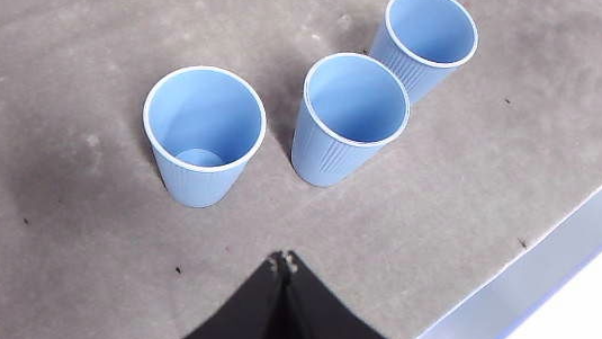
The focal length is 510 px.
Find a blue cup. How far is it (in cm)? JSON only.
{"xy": [203, 114], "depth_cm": 41.6}
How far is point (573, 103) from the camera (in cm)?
58.0
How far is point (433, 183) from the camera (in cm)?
49.6
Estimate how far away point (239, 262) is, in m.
0.42
